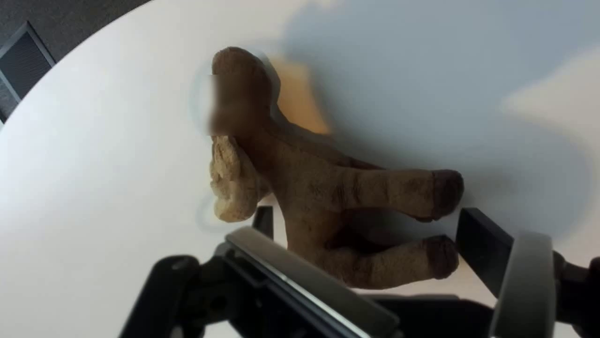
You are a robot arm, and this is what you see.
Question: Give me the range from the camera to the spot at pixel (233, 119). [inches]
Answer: ~9.0in

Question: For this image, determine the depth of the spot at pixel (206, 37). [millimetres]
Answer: ~280mm

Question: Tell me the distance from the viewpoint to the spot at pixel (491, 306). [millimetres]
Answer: ~266mm

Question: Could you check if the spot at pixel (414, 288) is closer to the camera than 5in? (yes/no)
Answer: no

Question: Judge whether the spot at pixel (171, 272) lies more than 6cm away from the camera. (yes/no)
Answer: yes

